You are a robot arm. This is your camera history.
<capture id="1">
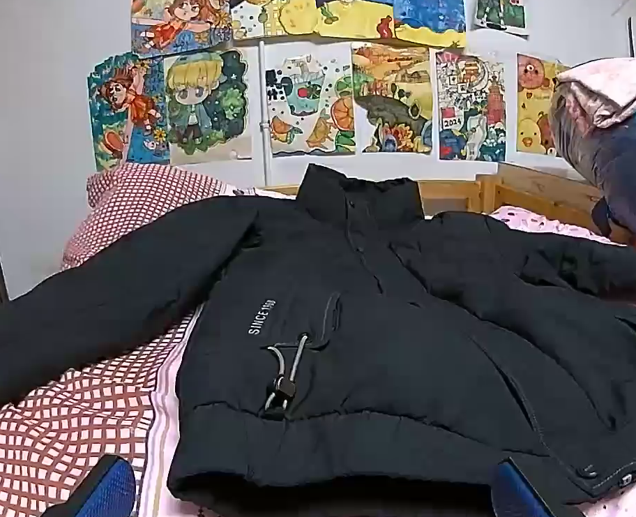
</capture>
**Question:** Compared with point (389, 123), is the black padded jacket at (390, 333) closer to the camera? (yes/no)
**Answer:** Yes

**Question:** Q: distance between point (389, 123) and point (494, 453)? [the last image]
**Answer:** 123.5cm

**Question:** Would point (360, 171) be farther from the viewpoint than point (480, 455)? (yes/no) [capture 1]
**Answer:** Yes

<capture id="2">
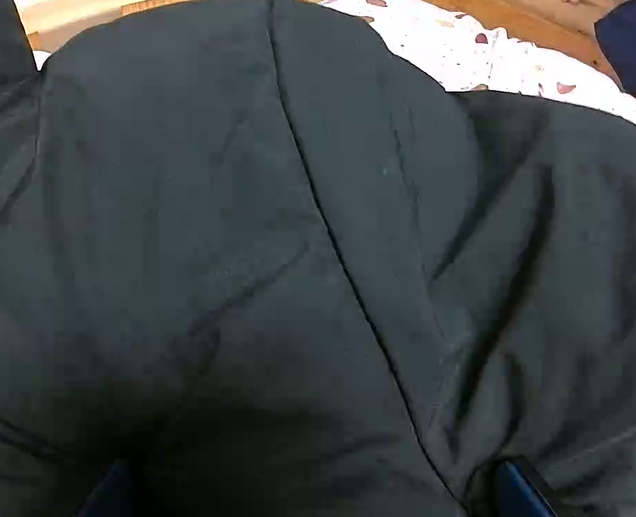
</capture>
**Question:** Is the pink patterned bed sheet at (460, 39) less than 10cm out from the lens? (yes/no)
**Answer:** No

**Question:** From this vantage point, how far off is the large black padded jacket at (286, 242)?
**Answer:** 10.3cm

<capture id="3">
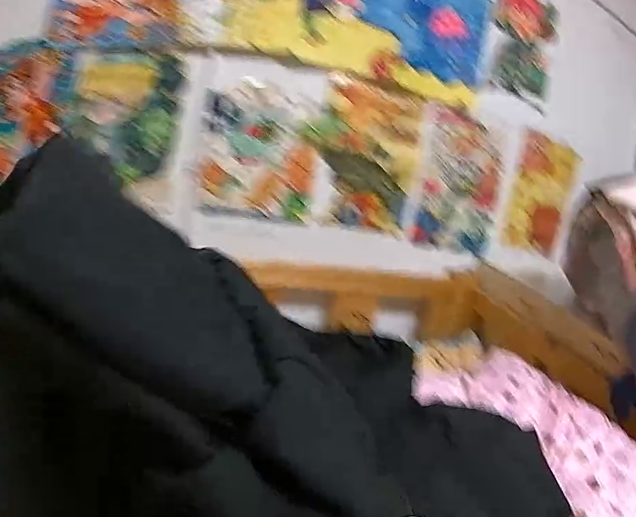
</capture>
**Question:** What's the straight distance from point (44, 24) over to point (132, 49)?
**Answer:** 22.6cm

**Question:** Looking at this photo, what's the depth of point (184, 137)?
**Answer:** 87.4cm

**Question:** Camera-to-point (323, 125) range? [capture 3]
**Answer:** 95.3cm

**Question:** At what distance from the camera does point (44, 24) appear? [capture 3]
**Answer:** 69.8cm

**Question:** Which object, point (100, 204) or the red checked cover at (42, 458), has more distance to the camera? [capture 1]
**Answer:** Point (100, 204)

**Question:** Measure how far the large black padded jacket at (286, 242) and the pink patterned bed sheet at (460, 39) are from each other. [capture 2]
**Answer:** 21.3cm

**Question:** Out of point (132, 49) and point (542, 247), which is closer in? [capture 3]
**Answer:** Point (132, 49)

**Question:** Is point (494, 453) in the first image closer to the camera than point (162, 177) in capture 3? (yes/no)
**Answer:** Yes

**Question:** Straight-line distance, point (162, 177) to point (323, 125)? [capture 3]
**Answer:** 37.2cm

